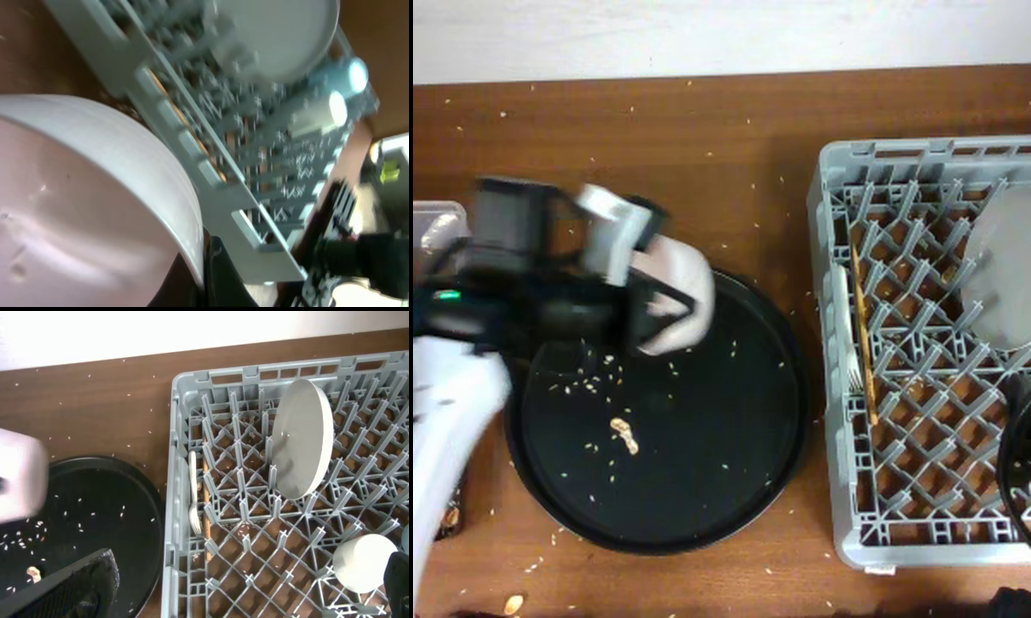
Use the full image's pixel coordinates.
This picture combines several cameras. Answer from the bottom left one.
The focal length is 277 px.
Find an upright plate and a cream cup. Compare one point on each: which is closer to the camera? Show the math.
Upright plate: at (304, 439), depth ≈ 42.5 cm
Cream cup: at (364, 561), depth ≈ 35.7 cm
Compare the depths: 35.7 < 42.5
Closer to the camera: cream cup
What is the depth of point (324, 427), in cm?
35.2
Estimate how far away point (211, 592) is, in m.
0.43
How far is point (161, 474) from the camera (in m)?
0.55
